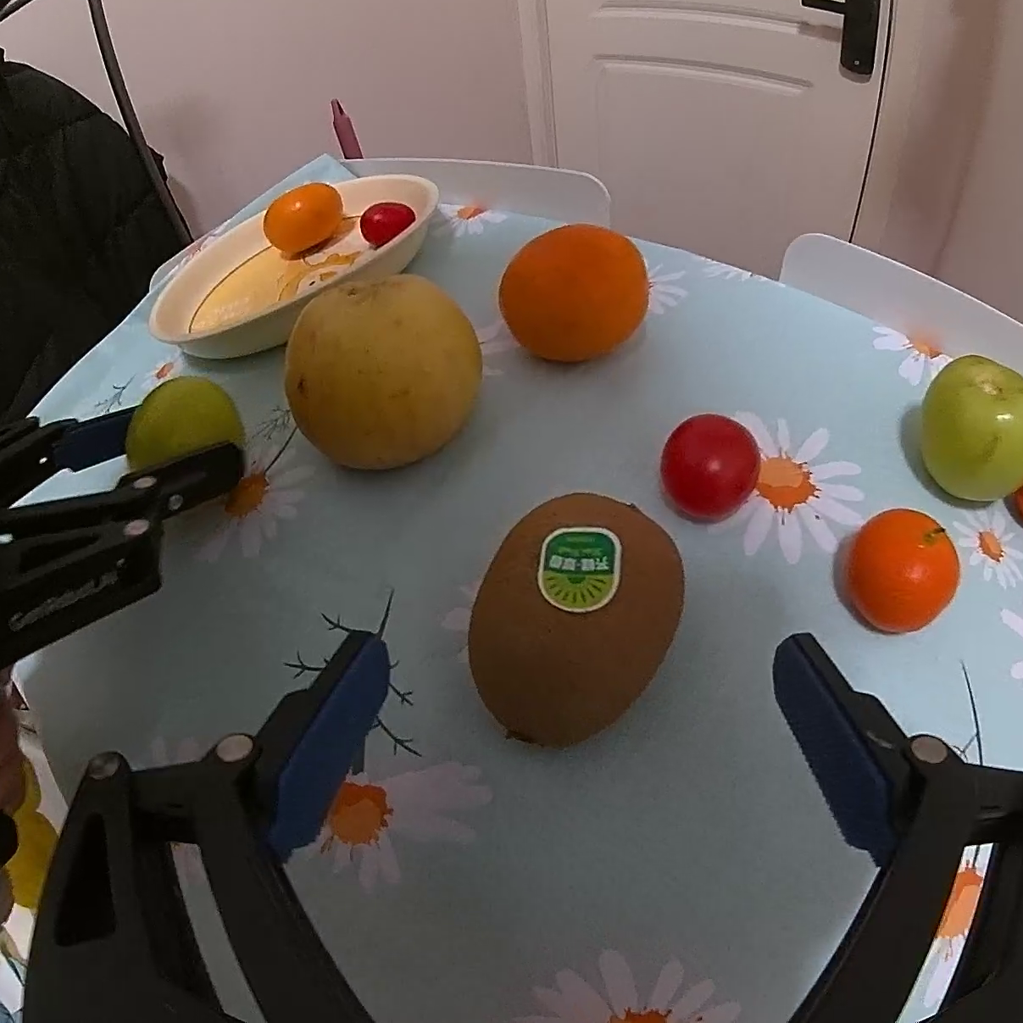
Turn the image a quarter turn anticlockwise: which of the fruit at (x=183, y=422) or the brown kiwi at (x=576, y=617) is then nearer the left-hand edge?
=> the fruit
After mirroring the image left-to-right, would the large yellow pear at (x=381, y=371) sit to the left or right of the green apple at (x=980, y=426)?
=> right
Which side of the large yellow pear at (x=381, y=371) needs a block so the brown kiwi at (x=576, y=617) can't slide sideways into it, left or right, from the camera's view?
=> right
